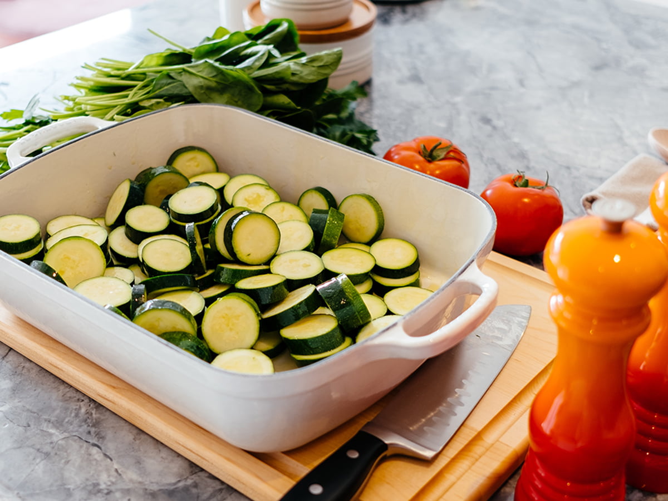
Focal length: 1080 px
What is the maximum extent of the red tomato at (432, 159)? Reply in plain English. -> Looks like 3.1 inches.
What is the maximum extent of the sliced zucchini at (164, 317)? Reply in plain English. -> Looks like 1.7 inches.
